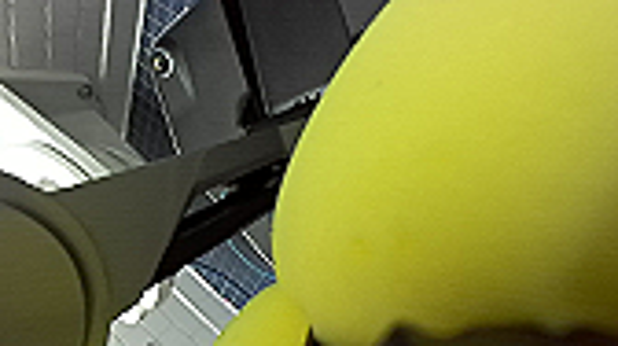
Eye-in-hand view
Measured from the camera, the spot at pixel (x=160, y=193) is 7.9 inches away.
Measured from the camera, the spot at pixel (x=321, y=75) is 19.4 inches away.
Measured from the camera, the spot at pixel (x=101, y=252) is 6.4 inches away.
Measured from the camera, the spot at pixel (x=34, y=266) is 4.7 inches away.
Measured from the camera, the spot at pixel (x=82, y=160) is 27.5 inches away.
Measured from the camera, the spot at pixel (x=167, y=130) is 43.8 inches away.
